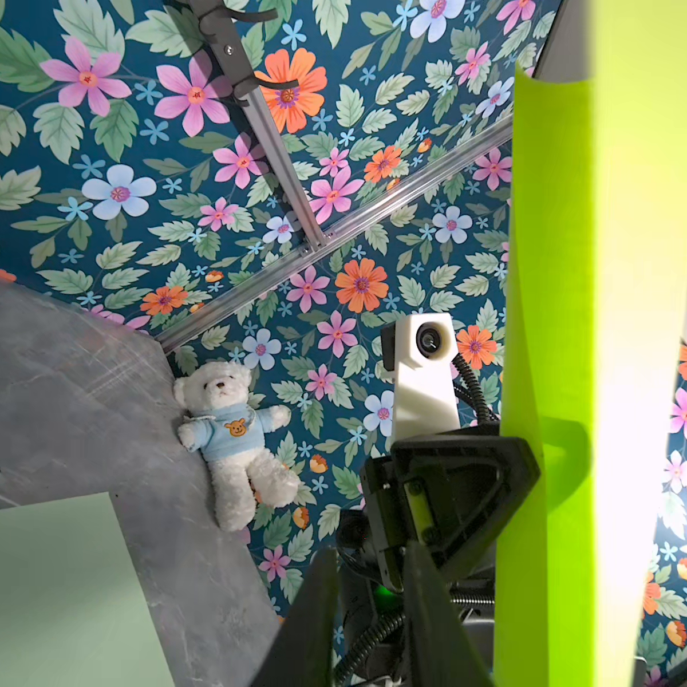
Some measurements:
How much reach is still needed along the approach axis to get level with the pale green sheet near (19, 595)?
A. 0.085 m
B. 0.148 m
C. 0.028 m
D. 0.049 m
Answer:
B
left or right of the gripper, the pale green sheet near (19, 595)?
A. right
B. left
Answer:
B
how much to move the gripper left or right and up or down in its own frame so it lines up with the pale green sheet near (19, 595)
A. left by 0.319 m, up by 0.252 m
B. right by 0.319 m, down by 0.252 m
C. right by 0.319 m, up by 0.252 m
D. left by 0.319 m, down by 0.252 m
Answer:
D
